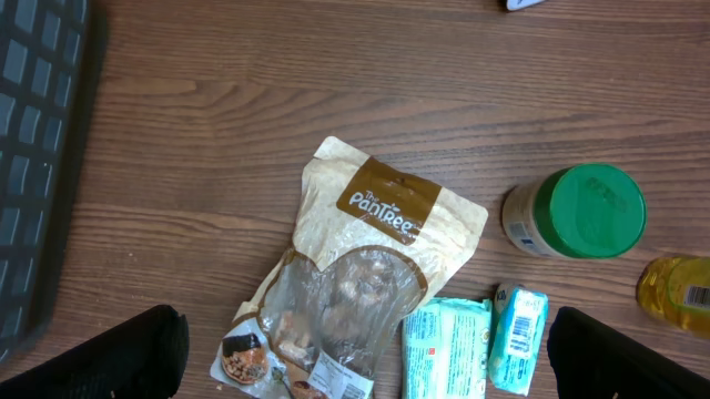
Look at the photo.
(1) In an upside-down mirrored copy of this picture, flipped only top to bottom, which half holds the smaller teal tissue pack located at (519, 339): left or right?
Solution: right
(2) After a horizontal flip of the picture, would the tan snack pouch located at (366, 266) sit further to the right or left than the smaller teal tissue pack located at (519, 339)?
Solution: right
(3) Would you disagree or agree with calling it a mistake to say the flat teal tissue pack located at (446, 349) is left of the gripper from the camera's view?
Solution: agree
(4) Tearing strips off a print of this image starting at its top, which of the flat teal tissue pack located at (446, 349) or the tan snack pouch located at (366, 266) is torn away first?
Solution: the tan snack pouch
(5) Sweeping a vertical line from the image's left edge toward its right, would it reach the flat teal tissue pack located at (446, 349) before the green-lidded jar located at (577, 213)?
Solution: yes
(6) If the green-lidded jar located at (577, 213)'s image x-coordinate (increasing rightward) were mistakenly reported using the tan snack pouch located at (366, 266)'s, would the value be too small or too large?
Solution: too small
